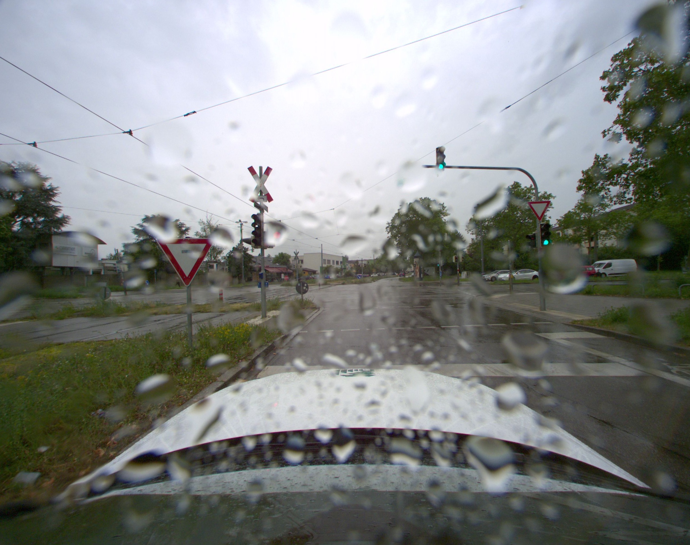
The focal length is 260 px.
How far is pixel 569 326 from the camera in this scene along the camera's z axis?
688cm

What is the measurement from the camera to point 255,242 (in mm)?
8925

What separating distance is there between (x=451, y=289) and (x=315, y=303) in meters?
11.9

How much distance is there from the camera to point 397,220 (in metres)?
50.0

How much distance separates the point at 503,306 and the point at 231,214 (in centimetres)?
1106

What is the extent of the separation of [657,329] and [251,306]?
1196 centimetres

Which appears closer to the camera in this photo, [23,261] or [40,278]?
[23,261]

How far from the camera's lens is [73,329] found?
7720mm

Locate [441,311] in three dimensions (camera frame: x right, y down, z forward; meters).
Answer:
(3.42, 1.50, 9.67)

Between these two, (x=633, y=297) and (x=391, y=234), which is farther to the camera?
(x=391, y=234)

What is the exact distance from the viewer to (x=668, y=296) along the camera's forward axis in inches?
391

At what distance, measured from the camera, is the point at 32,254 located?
116 feet

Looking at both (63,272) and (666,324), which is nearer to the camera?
(666,324)

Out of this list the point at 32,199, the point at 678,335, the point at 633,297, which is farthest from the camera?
the point at 32,199

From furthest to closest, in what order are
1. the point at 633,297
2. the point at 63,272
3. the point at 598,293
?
the point at 63,272 → the point at 598,293 → the point at 633,297

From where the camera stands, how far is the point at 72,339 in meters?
6.47

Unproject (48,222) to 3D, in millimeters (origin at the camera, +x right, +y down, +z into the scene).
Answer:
(-43211, -6819, 36981)

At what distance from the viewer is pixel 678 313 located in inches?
231

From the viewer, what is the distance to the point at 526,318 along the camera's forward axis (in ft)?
26.2

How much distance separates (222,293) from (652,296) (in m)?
19.4

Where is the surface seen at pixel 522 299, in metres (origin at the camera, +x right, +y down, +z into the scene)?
(8.24, 1.35, 12.30)

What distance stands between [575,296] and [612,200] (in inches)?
280

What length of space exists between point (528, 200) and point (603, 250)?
66053 mm
